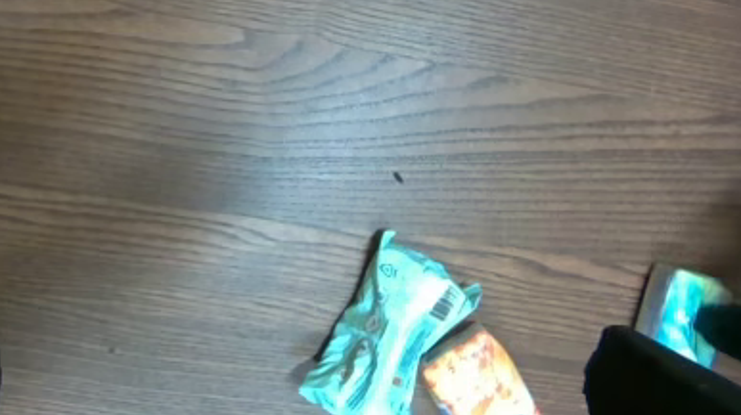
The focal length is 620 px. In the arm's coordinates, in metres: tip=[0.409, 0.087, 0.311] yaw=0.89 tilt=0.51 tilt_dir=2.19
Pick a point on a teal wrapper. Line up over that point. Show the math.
Teal wrapper: pixel (408, 306)
Spot straight below the gripper: (213, 199)
Gap right in the picture ≈ 0.123 m
Gap up in the picture ≈ -0.066 m
Picture right, in the arm's axes = (cos(yaw), sin(yaw)) = (cos(0.89), sin(0.89)) = (0.629, 0.777)
Picture up, in the arm's axes = (-sin(yaw), cos(yaw)) = (-0.777, 0.629)
Move = gap right × picture right + gap up × picture up = 0.123 × (0.629, 0.777) + (-0.066) × (-0.777, 0.629) = (0.129, 0.054) m
Target = tip + move = (0.409, 0.087) + (0.129, 0.054) = (0.538, 0.141) m
Distance to move = √(0.129² + 0.054²) = 0.140 m
Lined up to begin with (within 0.02 m)? 0.140 ≥ 0.02, so no
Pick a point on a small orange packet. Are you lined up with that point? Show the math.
Small orange packet: pixel (471, 379)
Spot straight below the gripper: (213, 199)
Gap right in the picture ≈ 0.168 m
Gap up in the picture ≈ -0.115 m
Picture right, in the arm's axes = (cos(yaw), sin(yaw)) = (cos(0.89), sin(0.89)) = (0.629, 0.777)
Picture up, in the arm's axes = (-sin(yaw), cos(yaw)) = (-0.777, 0.629)
Move = gap right × picture right + gap up × picture up = 0.168 × (0.629, 0.777) + (-0.115) × (-0.777, 0.629) = (0.195, 0.058) m
Target = tip + move = (0.409, 0.087) + (0.195, 0.058) = (0.604, 0.145) m
Distance to move = √(0.195² + 0.058²) = 0.203 m
Lined up (within 0.02 m)? 0.203 ≥ 0.02, so no
